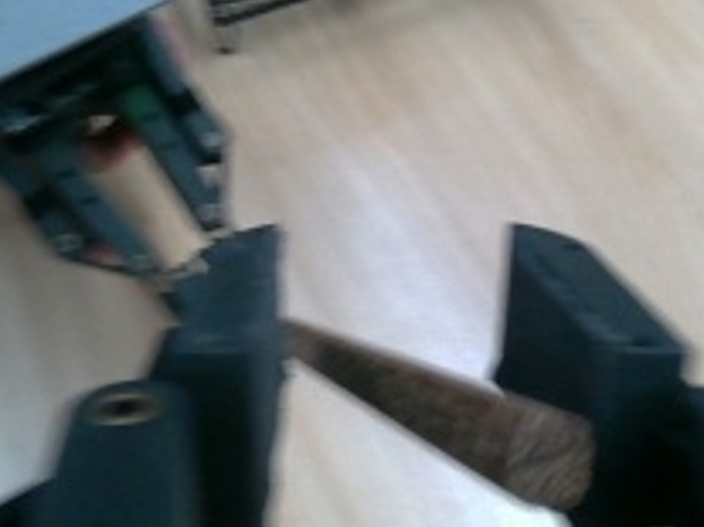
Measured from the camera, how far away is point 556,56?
0.40 m

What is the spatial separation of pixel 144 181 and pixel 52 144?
0.497ft

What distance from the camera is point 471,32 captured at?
0.41m

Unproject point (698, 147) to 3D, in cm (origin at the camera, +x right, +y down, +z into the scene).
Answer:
(17.1, -5.7, 36.7)

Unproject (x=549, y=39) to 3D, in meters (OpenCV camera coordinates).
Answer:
(0.108, -0.123, 0.405)

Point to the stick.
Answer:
(426, 402)

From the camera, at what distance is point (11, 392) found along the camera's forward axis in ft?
1.04

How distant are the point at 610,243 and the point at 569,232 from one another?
19 mm

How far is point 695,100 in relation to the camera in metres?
0.38

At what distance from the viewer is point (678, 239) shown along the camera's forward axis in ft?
1.12

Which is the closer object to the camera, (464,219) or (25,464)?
(25,464)

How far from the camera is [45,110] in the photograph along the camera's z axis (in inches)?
8.30

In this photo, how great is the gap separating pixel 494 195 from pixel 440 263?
0.152ft

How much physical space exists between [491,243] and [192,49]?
201mm

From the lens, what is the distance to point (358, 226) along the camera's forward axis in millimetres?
351

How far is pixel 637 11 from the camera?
412 mm

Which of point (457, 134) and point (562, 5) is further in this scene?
point (562, 5)

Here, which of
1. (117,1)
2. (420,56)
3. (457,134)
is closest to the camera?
(117,1)
